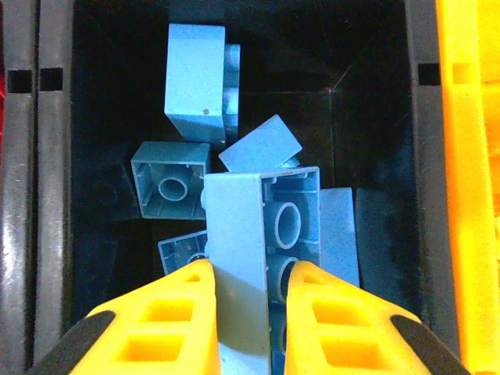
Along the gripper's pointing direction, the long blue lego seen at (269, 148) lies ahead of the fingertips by 2.2 inches.
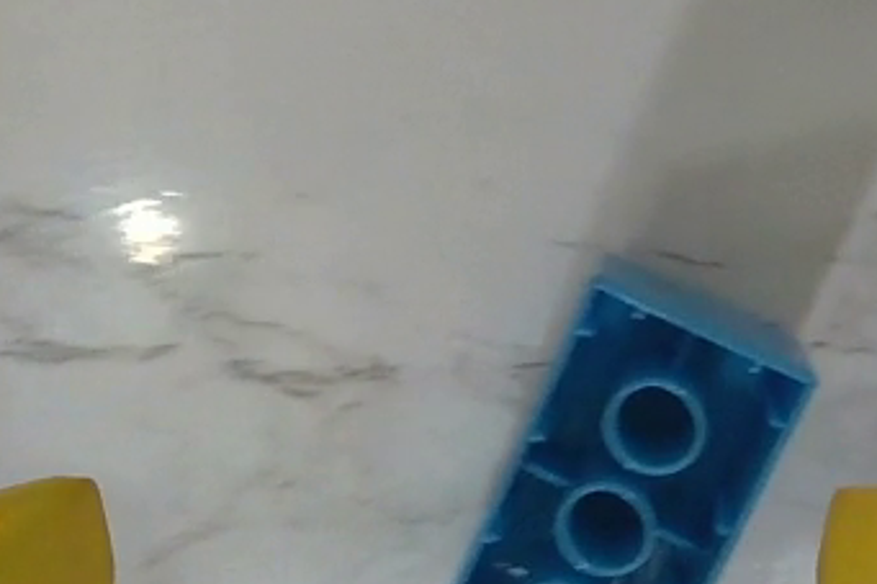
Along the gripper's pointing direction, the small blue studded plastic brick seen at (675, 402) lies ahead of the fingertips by 1.7 inches.
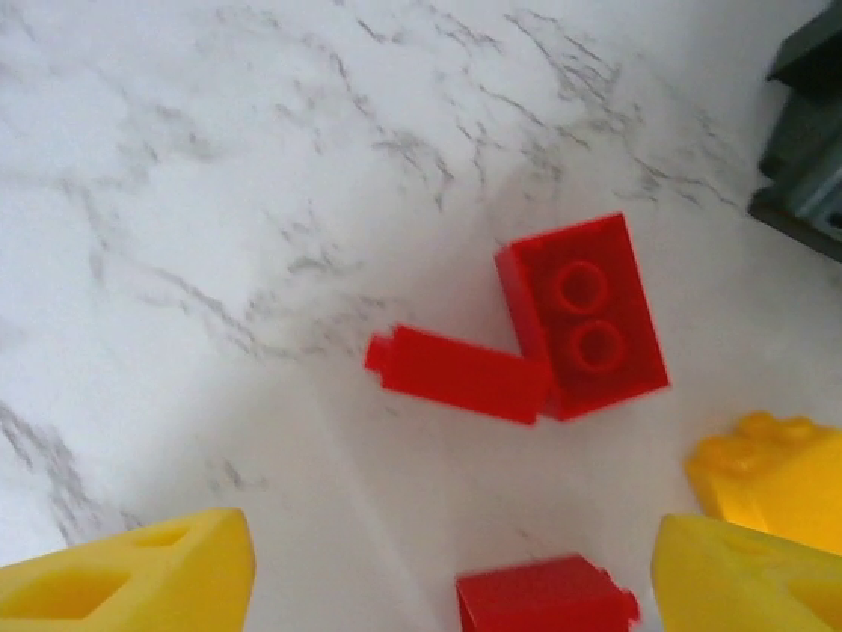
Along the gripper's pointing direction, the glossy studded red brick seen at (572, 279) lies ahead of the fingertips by 3.0 inches.
